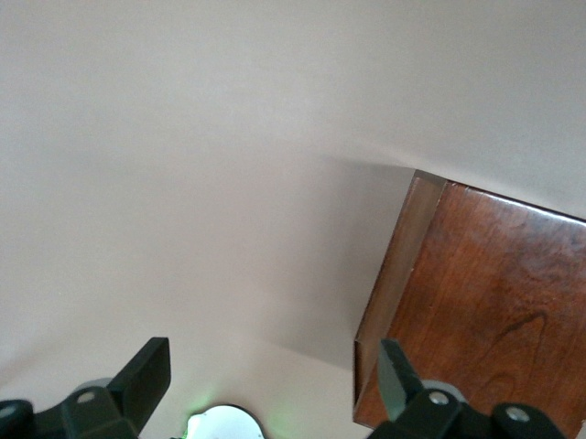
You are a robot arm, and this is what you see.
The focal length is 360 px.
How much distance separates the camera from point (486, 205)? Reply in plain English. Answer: Looking through the camera, point (486, 205) is about 39.8 centimetres away.
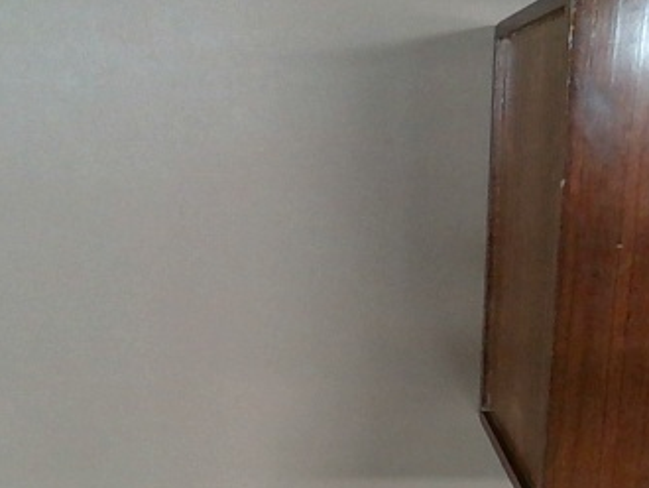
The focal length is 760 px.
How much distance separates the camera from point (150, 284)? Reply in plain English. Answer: Looking through the camera, point (150, 284) is about 68.5 centimetres away.
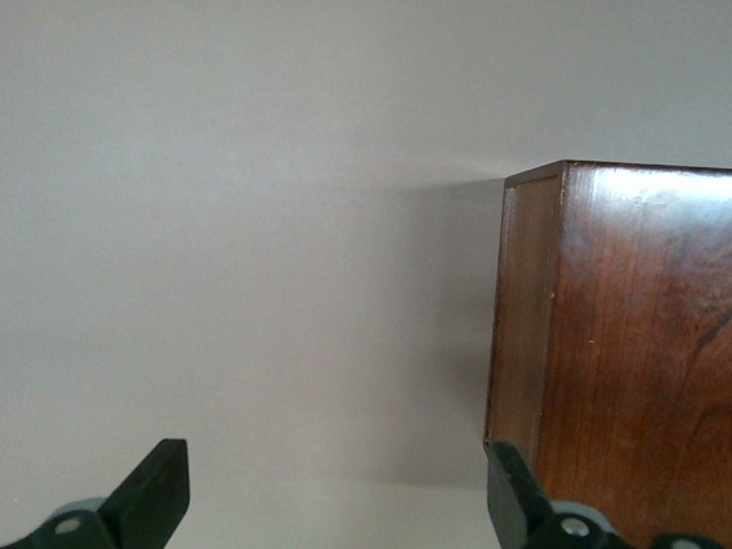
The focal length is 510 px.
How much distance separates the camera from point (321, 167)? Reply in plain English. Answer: Looking through the camera, point (321, 167) is about 63.7 centimetres away.
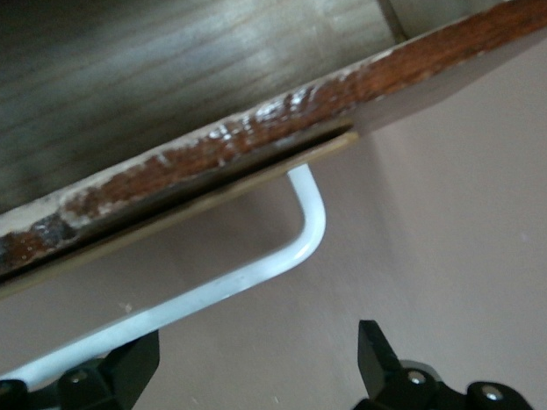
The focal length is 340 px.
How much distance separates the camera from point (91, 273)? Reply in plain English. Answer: Looking through the camera, point (91, 273) is about 26.4 centimetres away.
